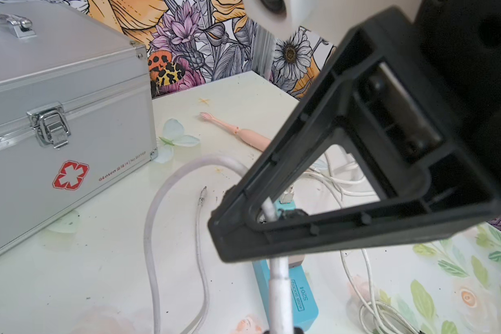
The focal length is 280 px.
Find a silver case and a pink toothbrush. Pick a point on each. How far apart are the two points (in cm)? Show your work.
Silver case: pixel (7, 124), depth ≈ 24.2 cm
Pink toothbrush: pixel (236, 130), depth ≈ 51.8 cm
Offset in the image plane ≈ 16.2 cm
Depth offset = 51.8 - 24.2 = 27.6 cm
Straight-line distance = √(offset in the image plane² + depth offset²) = √(16.2² + 27.6²) = 32.0 cm
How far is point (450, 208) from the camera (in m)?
0.07
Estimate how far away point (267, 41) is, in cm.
71.9
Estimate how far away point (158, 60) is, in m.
0.54
